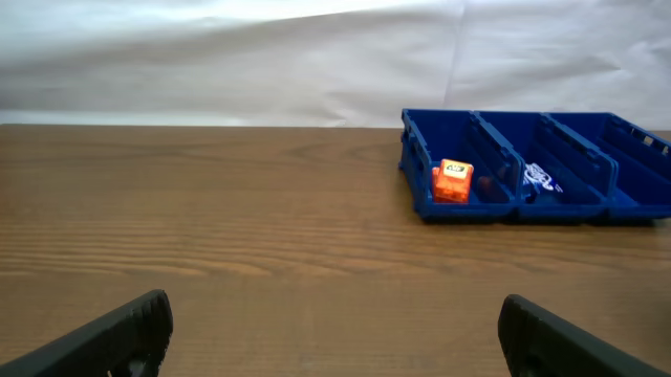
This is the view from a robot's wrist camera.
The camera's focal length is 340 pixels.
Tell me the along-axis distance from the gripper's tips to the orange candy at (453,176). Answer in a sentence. Only counting the approach direction, the orange candy at (453,176) is forward of the fingertip plane by 11.5in.
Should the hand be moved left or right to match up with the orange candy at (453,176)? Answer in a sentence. Relative to the end effector, the orange candy at (453,176) falls on the right.
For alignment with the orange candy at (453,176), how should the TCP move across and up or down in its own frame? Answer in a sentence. The sideways and vertical offset from the gripper's axis to the orange candy at (453,176) is 4.9in to the right and 3.4in down.
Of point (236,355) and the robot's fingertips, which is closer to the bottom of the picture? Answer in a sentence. Point (236,355) is nearer the bottom of the picture than the robot's fingertips.
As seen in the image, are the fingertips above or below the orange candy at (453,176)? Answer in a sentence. The fingertips appear below the orange candy at (453,176) in the image.
